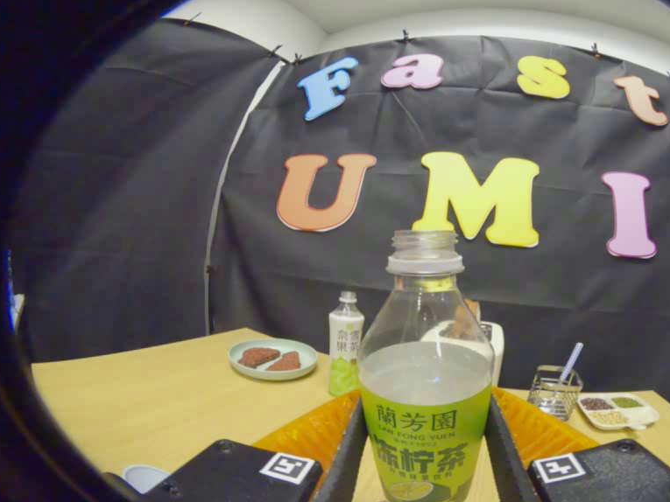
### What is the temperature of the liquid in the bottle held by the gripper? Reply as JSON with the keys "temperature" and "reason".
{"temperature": null, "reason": "The photo doesn't show how warm or cold the liquid is, so I can't tell."}

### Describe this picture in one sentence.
A gripper holds an open plastic bottle with a green label over a light wooden table set with a plate of food, another bottle, a wire basket and a divided dish, in front of a black backdrop with colourful letters.

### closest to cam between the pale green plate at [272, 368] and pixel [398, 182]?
The pale green plate at [272, 368].

